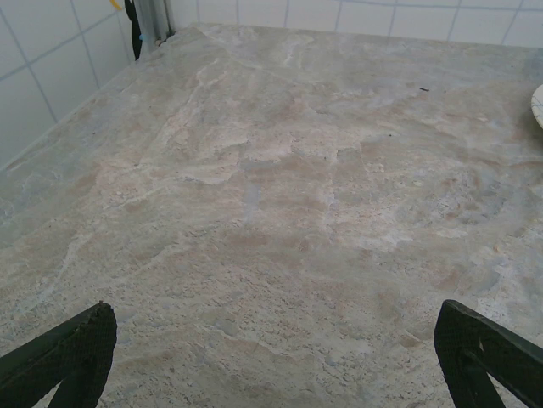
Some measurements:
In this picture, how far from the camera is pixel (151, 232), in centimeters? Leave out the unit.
19.1
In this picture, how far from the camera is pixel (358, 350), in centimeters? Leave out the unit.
14.4
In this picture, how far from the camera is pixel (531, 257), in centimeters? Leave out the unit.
18.1
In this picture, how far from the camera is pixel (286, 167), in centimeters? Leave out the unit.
23.6
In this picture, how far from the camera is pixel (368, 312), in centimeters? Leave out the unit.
15.7
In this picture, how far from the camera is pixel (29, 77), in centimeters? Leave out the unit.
30.8
